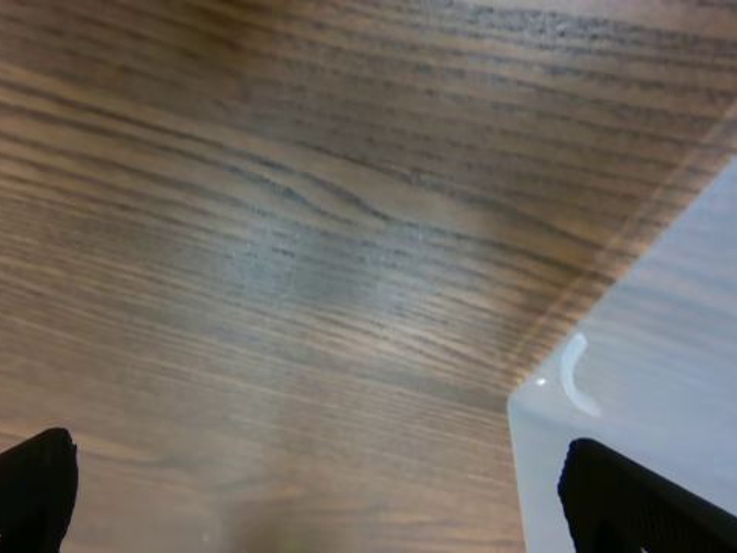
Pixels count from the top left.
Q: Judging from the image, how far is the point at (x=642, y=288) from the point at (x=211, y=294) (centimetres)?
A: 13 cm
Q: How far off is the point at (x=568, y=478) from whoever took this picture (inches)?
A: 4 in
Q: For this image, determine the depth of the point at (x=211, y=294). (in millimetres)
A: 162 mm
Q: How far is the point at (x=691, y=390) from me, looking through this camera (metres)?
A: 0.18 m
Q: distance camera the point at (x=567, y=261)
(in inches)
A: 6 in
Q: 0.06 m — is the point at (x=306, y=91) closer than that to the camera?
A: no
